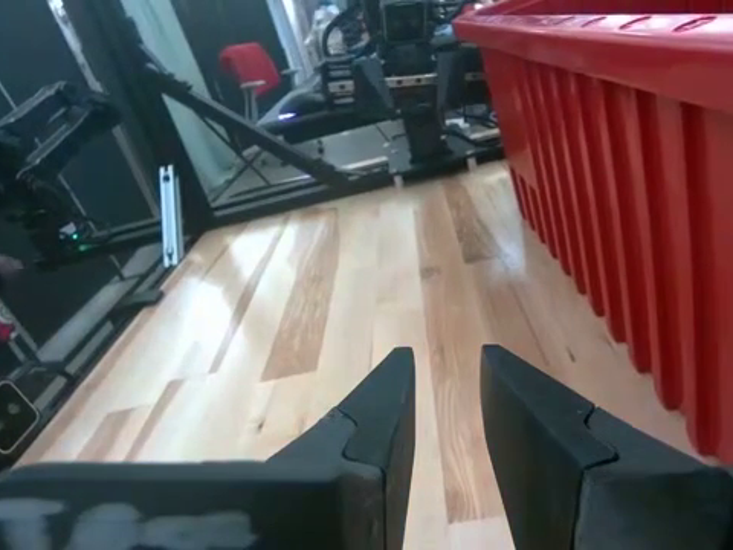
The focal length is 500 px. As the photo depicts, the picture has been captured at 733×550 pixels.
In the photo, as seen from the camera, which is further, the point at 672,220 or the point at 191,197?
the point at 191,197

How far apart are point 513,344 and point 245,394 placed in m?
0.202

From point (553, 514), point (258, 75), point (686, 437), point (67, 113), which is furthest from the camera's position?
point (258, 75)

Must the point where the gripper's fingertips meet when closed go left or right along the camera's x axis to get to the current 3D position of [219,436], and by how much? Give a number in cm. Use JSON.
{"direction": "left", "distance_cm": 11.8}

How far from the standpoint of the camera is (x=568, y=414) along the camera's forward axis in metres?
0.070

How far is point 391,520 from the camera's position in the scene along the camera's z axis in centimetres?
6.5

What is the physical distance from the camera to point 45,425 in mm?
416

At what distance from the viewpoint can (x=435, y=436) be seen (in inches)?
11.35

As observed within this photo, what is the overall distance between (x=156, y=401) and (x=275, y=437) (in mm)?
132

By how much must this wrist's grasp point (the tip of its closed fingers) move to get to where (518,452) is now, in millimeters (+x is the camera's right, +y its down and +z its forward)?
(7, 10, -28)

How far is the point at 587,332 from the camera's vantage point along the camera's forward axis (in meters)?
0.329

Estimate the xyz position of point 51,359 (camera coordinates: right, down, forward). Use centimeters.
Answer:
(-29.6, 8.0, 48.4)

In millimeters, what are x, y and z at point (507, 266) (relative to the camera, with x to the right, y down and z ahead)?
(127, -7, 436)

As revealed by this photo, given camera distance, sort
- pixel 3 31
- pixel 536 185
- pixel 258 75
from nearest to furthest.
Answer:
pixel 536 185
pixel 3 31
pixel 258 75

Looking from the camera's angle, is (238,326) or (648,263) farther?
(238,326)

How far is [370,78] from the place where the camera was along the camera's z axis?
20.07 inches

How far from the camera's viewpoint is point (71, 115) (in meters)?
0.895

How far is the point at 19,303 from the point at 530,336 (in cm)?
302.4

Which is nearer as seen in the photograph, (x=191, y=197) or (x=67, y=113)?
(x=191, y=197)

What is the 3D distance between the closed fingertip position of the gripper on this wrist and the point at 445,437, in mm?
194

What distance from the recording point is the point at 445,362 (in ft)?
1.128

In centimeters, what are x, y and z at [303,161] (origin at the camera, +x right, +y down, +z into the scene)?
(-9.1, -16.6, 73.3)

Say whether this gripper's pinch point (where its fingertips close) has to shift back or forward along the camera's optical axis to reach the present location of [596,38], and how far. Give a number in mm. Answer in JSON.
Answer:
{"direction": "forward", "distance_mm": 65}

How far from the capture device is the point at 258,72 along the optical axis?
4710 millimetres

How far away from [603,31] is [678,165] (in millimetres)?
54

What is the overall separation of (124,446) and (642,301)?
0.351 meters

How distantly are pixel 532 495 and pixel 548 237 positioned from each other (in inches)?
14.82
